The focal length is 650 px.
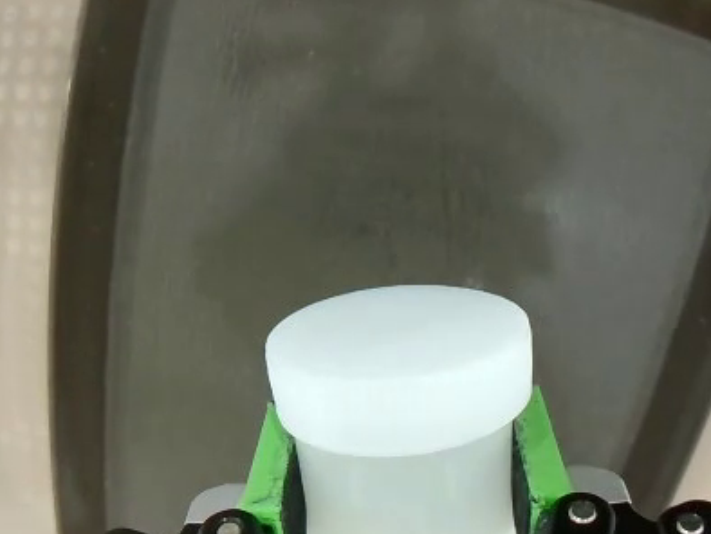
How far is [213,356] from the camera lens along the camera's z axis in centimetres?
28.6

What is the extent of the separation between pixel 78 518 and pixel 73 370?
0.09 meters

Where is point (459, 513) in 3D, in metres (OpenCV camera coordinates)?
(0.020, 0.048, 0.121)

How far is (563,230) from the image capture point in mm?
260

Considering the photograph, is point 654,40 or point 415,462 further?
point 654,40

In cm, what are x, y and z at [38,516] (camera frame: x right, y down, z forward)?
(-18.2, 13.9, 32.4)

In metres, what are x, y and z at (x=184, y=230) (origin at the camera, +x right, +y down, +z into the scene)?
(-0.072, -0.016, 0.271)

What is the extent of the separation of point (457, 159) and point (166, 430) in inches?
7.21

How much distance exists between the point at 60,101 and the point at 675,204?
0.27m

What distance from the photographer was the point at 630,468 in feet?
0.94

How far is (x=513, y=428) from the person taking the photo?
0.13m

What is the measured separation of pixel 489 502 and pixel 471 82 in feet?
0.57

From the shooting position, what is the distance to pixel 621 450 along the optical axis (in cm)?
28.7

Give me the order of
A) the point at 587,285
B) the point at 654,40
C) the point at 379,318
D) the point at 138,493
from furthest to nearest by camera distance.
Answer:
1. the point at 138,493
2. the point at 587,285
3. the point at 654,40
4. the point at 379,318

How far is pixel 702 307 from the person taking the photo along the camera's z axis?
258 millimetres

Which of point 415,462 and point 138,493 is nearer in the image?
point 415,462

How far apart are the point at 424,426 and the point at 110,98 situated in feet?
0.64

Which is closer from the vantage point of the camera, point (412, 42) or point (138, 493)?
point (412, 42)

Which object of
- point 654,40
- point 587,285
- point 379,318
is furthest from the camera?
point 587,285

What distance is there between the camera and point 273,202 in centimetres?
26.6

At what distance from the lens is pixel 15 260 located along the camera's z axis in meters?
0.28

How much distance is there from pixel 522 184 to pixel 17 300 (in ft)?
0.78

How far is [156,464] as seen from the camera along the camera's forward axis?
1.000 feet
